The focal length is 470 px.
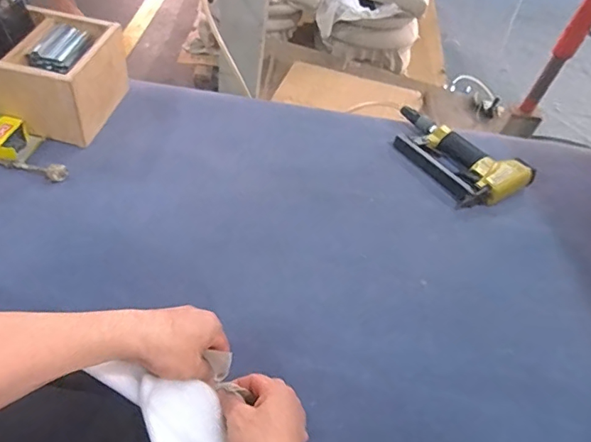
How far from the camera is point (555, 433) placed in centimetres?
59.2

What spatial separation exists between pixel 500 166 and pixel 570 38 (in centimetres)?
79.3

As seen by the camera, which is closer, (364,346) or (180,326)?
(180,326)

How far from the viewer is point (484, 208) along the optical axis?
2.705 feet

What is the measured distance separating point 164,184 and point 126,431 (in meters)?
0.412

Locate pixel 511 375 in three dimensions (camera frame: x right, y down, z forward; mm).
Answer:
(261, 191, 629)

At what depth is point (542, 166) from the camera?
3.011 feet

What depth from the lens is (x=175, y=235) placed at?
69.3 centimetres

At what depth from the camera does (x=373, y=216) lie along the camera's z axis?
77.8cm

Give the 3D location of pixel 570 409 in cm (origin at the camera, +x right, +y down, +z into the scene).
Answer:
(32.1, 22.4, 61.5)

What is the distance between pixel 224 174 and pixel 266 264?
190 millimetres

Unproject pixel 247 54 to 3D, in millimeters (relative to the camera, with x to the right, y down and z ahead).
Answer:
(-148, -499, 1422)

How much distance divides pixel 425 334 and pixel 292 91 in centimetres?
133.4

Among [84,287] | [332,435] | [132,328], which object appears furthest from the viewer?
[84,287]

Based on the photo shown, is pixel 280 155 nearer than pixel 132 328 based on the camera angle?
No

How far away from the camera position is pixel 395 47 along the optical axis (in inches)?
85.08

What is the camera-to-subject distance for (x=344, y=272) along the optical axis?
699mm

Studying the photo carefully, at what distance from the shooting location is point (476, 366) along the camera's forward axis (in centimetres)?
62.9

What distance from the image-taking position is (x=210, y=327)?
483mm

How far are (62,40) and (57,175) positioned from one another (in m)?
0.265

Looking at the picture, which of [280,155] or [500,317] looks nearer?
[500,317]

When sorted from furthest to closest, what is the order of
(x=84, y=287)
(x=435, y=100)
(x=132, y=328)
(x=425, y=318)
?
(x=435, y=100), (x=425, y=318), (x=84, y=287), (x=132, y=328)

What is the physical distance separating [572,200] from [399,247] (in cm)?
33.6
